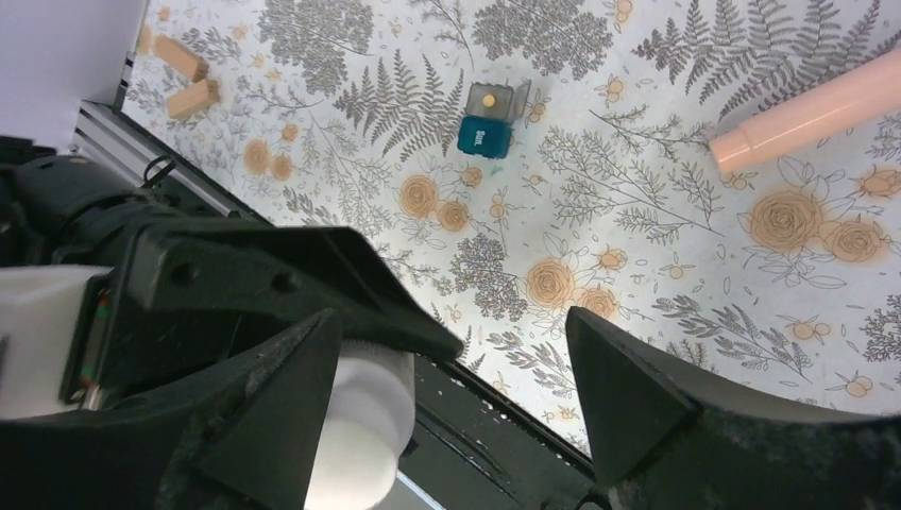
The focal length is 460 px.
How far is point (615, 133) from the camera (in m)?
0.36
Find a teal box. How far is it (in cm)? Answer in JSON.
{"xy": [486, 132], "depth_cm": 37.7}
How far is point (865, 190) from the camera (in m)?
0.29
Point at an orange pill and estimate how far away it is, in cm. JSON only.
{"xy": [489, 99], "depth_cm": 37.5}
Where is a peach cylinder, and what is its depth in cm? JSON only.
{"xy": [818, 112], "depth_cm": 27.9}
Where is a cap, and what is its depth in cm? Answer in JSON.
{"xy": [733, 152], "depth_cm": 30.1}
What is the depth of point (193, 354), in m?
0.17
